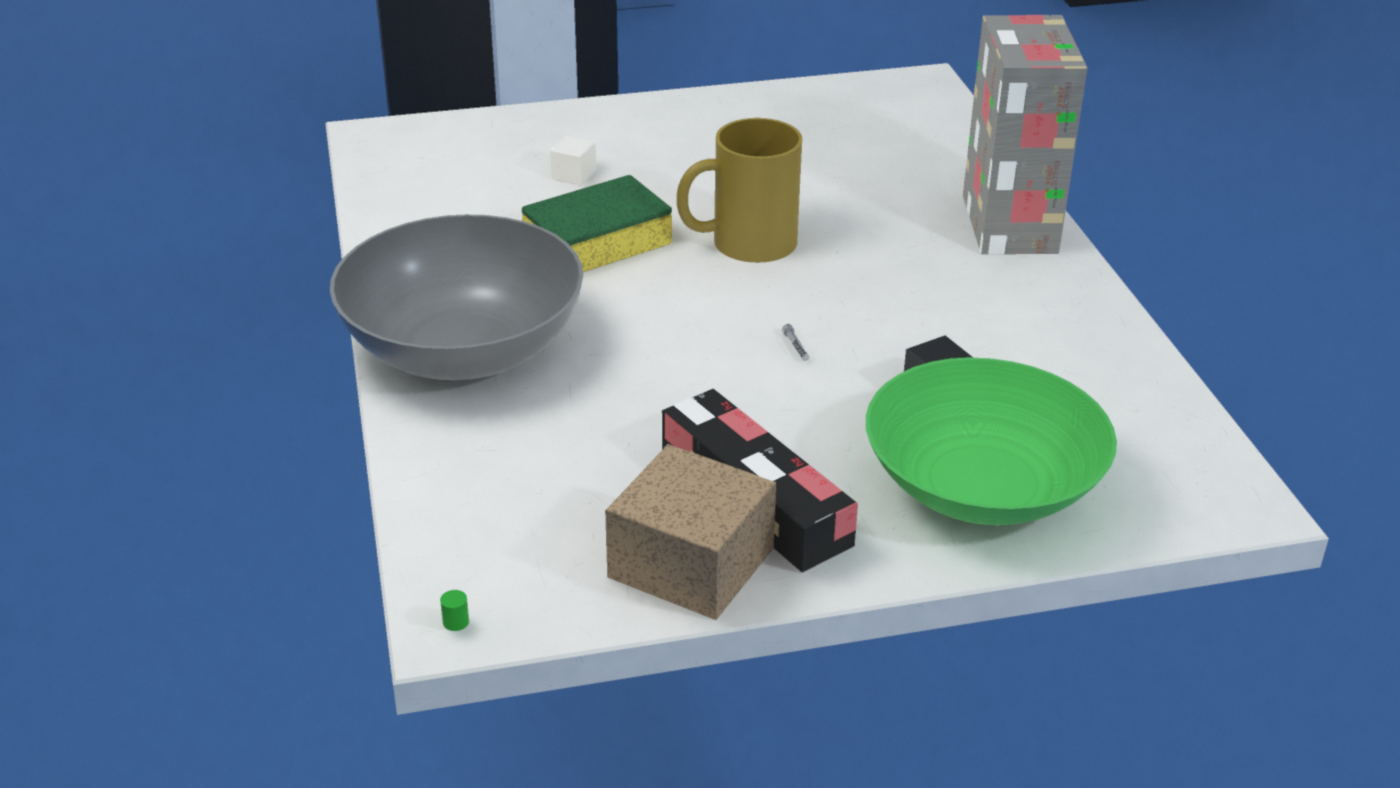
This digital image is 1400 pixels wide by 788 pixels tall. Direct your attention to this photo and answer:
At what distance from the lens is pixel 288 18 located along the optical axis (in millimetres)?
3518

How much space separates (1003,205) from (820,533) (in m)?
0.434

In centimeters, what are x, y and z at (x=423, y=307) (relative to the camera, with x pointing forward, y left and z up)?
(137.4, 22.1, 6.9)

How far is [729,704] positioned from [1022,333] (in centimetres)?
77.0

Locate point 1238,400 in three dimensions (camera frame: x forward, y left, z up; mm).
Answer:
(2472, -775, -9)

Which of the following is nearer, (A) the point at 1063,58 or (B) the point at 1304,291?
(A) the point at 1063,58

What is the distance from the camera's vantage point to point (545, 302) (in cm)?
135.9

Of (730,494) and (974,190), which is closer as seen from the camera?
(730,494)

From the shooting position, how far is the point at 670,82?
3293mm

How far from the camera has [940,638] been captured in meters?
2.072

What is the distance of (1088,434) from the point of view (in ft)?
3.956

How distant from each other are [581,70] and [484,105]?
173mm

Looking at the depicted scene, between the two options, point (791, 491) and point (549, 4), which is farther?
point (549, 4)

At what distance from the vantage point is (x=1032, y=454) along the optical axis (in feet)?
4.037

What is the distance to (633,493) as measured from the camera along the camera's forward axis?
1.107 metres

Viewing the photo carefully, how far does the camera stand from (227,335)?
101.73 inches

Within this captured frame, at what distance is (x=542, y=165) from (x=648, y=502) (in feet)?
1.870
